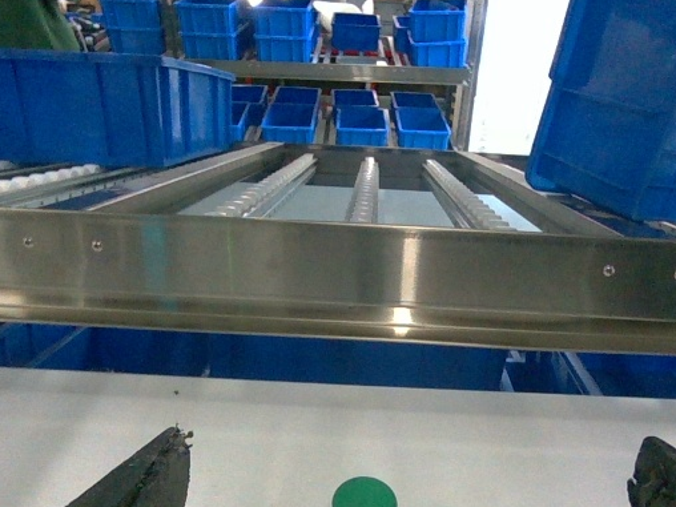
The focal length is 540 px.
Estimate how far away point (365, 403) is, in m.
0.501
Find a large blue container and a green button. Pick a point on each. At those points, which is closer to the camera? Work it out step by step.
Large blue container: pixel (107, 109), depth ≈ 86.6 cm
Green button: pixel (365, 503), depth ≈ 30.8 cm
Depths: 30.8 < 86.6
Closer: green button
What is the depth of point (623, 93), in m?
0.482
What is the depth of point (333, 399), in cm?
50.3
